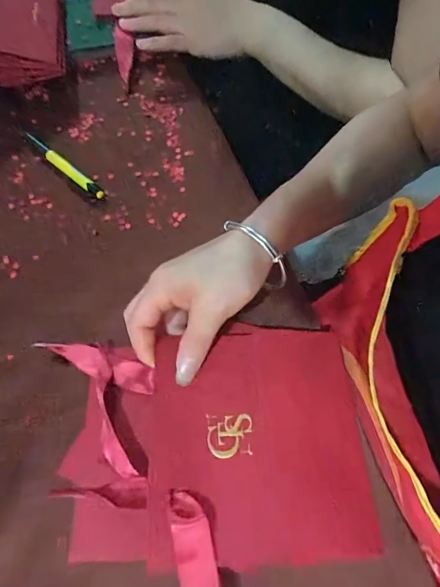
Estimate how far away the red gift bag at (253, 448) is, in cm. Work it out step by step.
Edges: (239, 324), (239, 570)
True size across the view: about 15.9 cm
Size in pixels = 570 - 324 = 246 px
Focal length: about 370 px
Distance from the camera = focal length * true size / size in pixels = 370 * 15.9 / 246 = 23.9 cm
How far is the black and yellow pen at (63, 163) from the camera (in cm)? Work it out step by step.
Edges: (24, 136), (104, 198)
True size across the view: about 9.8 cm
Size in pixels = sqrt((104 - 24)^2 + (198 - 136)^2) = 101 px
Distance from the camera = focal length * true size / size in pixels = 370 * 9.8 / 101 = 35.9 cm
